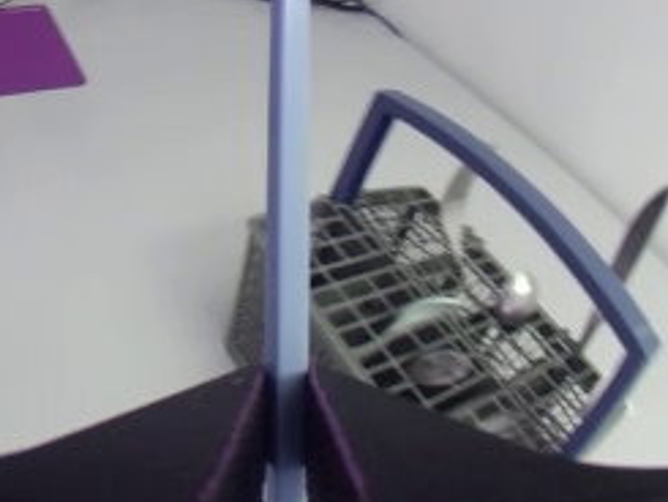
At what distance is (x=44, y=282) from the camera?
437 millimetres

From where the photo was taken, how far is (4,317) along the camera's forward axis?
0.403m

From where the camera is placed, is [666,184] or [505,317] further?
[666,184]

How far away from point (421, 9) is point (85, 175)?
0.673 metres

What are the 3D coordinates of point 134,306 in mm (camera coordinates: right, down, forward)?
(-148, 43, 448)

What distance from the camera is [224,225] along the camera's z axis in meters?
0.545

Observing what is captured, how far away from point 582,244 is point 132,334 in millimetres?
311

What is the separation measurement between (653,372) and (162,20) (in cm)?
77.9

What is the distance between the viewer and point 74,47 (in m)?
0.709

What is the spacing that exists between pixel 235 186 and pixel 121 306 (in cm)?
19.0

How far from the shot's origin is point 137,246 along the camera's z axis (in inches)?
19.45

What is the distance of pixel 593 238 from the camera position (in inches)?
27.82

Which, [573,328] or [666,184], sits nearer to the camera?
[573,328]

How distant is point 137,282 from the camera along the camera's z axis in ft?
1.530

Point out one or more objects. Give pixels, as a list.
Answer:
- blue rod (287, 83)
- basket (443, 312)

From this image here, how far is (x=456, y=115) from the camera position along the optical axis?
33.22 inches

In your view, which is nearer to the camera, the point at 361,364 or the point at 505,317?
the point at 361,364

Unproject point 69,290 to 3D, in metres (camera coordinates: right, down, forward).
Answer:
(-0.199, 0.032, 0.439)
